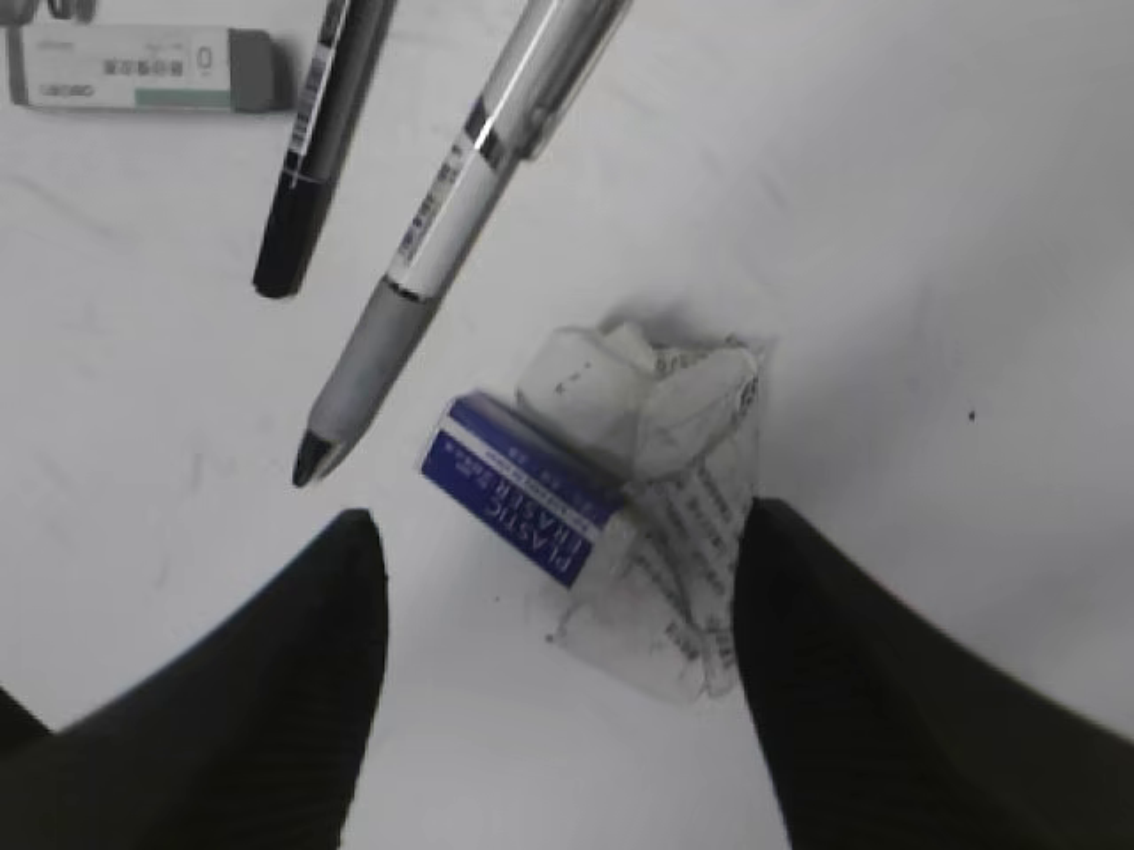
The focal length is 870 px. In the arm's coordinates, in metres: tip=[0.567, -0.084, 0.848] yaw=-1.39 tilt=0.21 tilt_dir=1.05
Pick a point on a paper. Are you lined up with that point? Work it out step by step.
Paper: at (683, 461)
Spot straight below the gripper: (607, 420)
Offset right in the image ~ 0.016 m
Offset up in the image ~ -0.002 m
Image right, in the arm's axes = (cos(yaw), sin(yaw)) = (cos(-1.39), sin(-1.39)) = (0.180, -0.984)
Image up, in the arm's axes = (-sin(yaw), cos(yaw)) = (0.984, 0.180)
Move = offset right * image right + offset up * image up = 0.016 * (0.180, -0.984) + (-0.002) * (0.984, 0.180) = (0.001, -0.016) m
New position = tip + move = (0.567, -0.084) + (0.001, -0.016) = (0.568, -0.100) m
Length of the move = sqrt(0.001**2 + (-0.016)**2) = 0.016 m
Lined up (within 0.02 m)? 0.016 < 0.02, so yes
